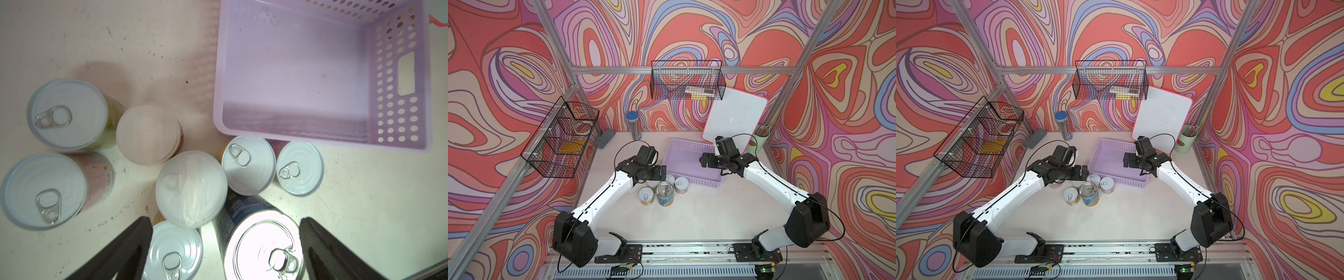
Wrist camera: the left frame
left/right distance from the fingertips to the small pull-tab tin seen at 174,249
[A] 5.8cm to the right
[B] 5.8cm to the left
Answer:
[B]
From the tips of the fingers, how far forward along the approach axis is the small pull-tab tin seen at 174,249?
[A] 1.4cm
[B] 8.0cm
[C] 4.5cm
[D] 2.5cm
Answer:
[C]
